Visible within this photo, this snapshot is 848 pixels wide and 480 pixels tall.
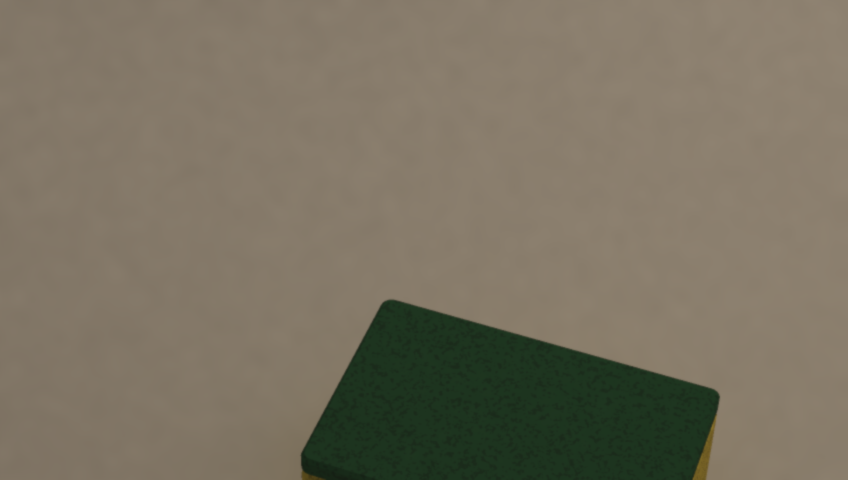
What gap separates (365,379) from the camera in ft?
1.769

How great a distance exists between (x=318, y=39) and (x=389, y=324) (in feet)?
0.562

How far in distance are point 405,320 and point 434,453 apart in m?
0.046

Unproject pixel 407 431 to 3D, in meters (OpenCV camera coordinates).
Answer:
(-0.004, 0.048, 0.527)

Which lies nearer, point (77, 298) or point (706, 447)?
point (706, 447)

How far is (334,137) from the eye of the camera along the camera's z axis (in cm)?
66.2

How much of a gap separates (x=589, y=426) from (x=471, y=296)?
0.308 ft

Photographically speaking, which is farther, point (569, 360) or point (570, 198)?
point (570, 198)

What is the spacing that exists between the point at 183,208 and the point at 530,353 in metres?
0.142

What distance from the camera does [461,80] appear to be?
68.3 centimetres

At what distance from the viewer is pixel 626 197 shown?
64.4 centimetres

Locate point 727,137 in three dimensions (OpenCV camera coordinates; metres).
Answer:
(0.097, -0.033, 0.665)

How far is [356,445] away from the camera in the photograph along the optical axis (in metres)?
0.523

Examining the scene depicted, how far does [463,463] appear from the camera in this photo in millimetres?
520

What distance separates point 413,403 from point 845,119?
0.693 feet

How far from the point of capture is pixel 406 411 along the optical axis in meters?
0.532

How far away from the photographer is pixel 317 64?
0.688m

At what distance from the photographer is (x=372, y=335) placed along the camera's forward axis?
550 millimetres

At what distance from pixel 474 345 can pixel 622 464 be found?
0.054m

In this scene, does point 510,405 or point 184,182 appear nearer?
point 510,405

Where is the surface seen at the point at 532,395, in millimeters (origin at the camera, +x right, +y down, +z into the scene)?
(28, 40, 536)
